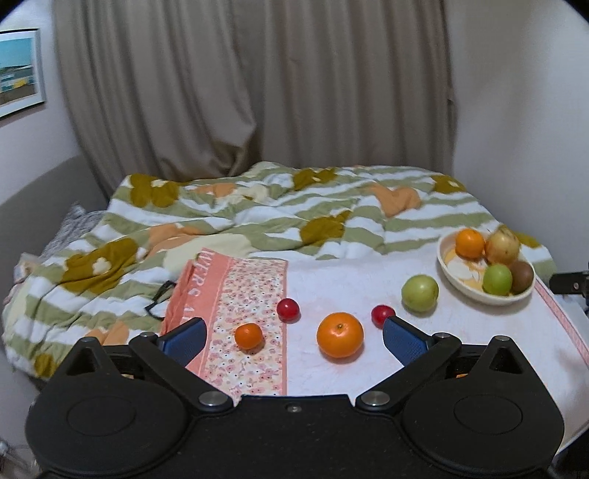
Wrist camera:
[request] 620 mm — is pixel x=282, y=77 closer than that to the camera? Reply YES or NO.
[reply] NO
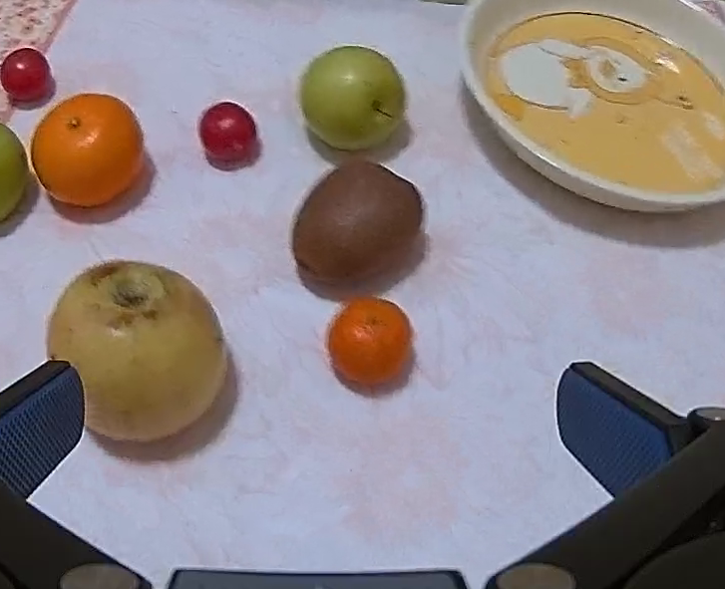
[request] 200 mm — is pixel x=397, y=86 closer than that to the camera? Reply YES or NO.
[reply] NO
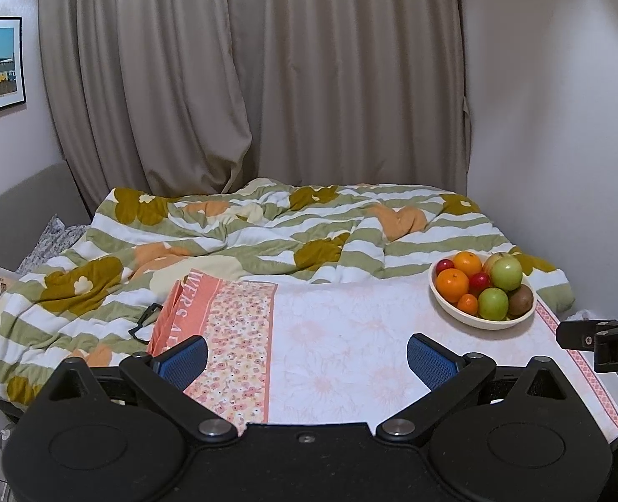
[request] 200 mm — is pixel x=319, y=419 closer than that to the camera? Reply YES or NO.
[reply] NO
